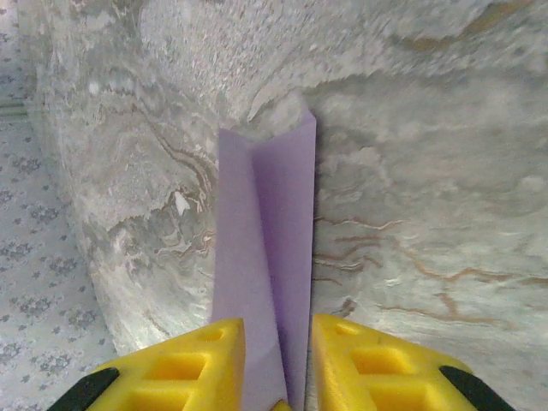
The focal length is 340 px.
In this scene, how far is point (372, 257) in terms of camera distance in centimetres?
13.4

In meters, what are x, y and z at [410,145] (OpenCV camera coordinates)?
(0.045, -0.020, 0.110)

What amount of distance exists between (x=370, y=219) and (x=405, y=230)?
0.014 meters

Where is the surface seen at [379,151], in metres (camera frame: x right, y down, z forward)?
(0.037, -0.019, 0.119)

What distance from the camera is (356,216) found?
13.4cm

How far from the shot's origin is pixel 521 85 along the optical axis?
84mm

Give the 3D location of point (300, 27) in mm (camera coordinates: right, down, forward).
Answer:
(10, -69, 130)

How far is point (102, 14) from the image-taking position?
0.269m

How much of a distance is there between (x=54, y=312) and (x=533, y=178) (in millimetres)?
772

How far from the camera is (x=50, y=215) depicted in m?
0.683

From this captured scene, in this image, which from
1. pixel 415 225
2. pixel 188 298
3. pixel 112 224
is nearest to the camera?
pixel 415 225

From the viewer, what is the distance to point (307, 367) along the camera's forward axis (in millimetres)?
186

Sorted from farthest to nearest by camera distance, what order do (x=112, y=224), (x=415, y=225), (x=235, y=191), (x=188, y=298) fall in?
(x=112, y=224) → (x=188, y=298) → (x=235, y=191) → (x=415, y=225)

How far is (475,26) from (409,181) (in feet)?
0.156

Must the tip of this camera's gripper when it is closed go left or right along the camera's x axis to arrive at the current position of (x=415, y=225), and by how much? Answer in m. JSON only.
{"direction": "right", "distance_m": 0.048}

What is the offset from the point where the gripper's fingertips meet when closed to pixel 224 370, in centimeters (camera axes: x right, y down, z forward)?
(-1.1, -0.4, -2.9)

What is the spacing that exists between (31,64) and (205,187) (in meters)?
0.518

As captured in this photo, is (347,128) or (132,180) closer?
(347,128)

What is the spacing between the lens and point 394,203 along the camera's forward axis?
0.120 m

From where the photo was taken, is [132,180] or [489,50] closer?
[489,50]

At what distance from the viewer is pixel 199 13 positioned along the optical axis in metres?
0.174

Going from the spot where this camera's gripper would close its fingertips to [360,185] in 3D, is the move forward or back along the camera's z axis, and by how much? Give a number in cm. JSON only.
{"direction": "forward", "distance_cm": 3.5}

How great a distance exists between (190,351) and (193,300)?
8.86 inches

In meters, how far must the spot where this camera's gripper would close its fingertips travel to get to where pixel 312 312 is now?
0.082

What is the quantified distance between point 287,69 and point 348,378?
119mm

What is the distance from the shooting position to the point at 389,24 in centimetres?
10.4

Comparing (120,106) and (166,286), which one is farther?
(166,286)
